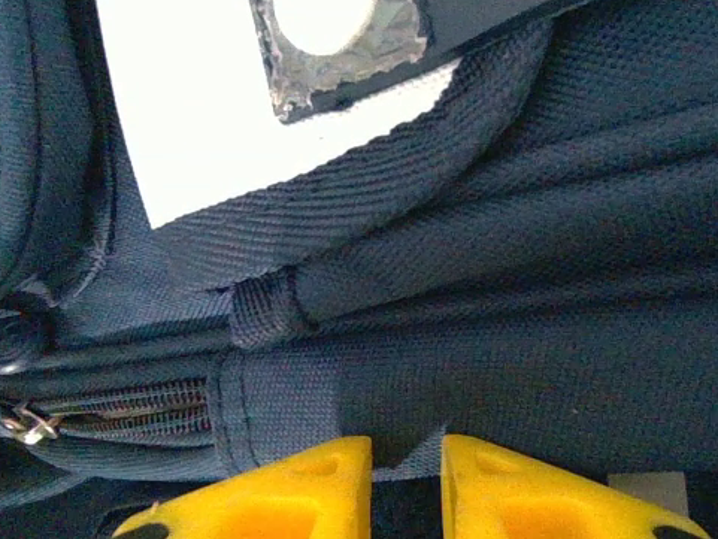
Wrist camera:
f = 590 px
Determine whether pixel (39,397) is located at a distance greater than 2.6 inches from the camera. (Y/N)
Y

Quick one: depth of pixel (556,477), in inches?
approximately 2.9 inches

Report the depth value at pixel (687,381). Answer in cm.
approximately 6.9 centimetres

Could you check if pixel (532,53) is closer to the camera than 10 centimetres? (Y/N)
Y

